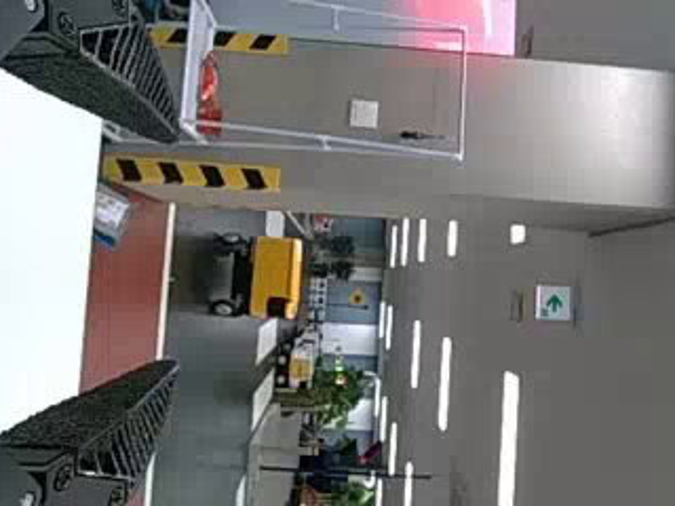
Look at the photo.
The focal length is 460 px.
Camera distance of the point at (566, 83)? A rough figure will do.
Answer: 2.10m
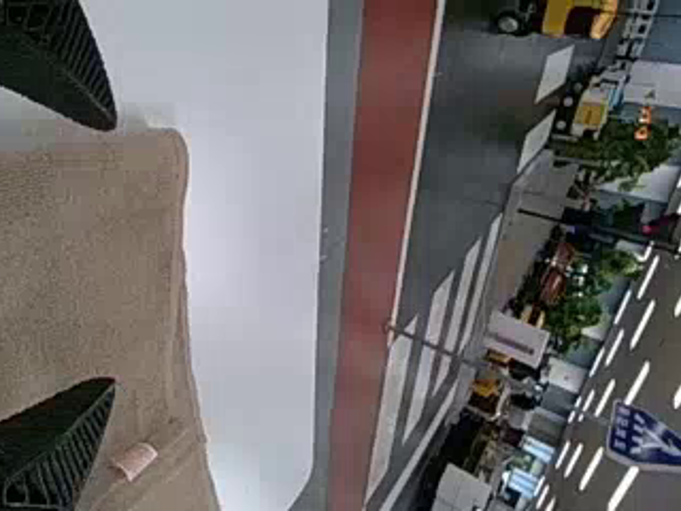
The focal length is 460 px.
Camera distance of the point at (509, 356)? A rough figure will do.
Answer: 7.50m
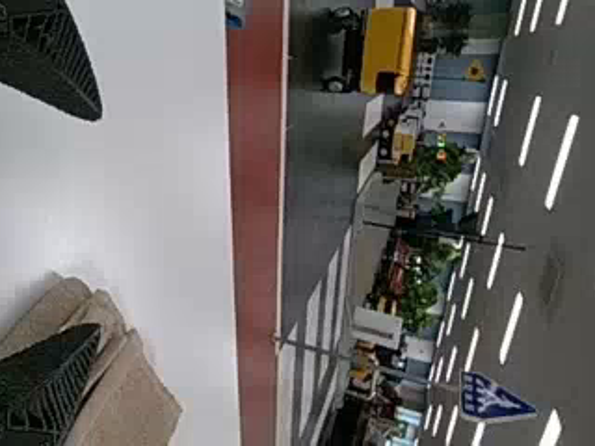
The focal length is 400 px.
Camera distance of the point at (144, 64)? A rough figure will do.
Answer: 0.35m
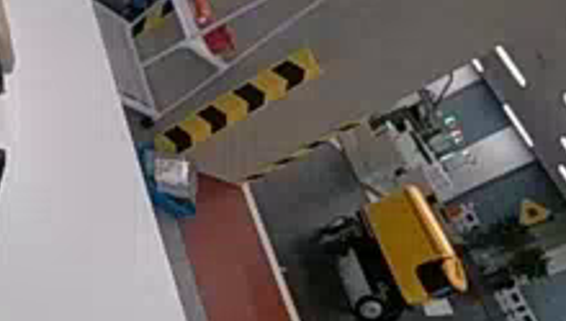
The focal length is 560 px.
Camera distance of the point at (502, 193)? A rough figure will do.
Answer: 13.22m
